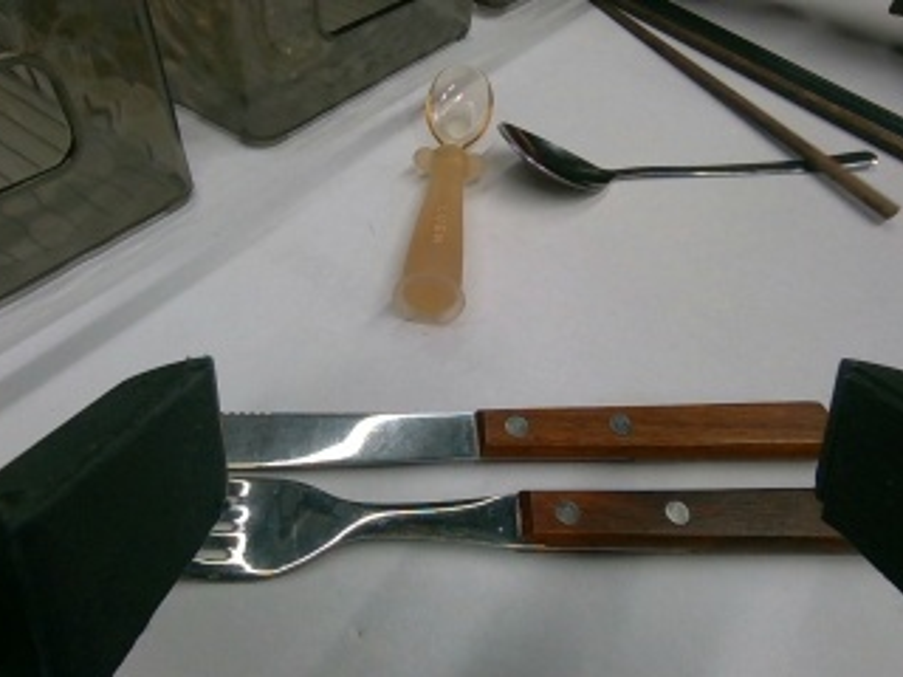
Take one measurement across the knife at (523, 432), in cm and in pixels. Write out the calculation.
Real span: about 1.2 cm
Endpoints: (523, 410), (524, 458)
Span in the image = sqrt((524 - 523)^2 + (458 - 410)^2) = 48 px
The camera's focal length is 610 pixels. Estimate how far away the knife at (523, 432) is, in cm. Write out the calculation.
Depth = focal length * real span / span in the image = 610 * 1.2 / 48 = 15.2 cm
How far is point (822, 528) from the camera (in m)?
0.146
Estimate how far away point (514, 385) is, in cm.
17.7
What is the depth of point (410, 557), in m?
0.142
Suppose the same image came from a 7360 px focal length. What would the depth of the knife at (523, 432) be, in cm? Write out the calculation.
Depth = focal length * real span / span in the image = 7360 * 1.2 / 48 = 184.0 cm
